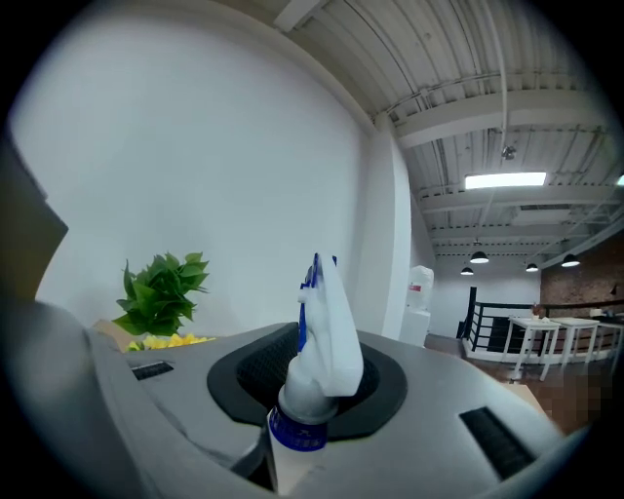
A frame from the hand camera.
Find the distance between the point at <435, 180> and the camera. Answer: 73.8in
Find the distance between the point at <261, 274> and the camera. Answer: 23.0in
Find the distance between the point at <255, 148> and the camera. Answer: 22.0in
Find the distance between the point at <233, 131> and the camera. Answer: 19.2in
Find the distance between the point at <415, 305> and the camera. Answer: 46.7in
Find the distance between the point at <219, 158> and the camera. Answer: 18.3in
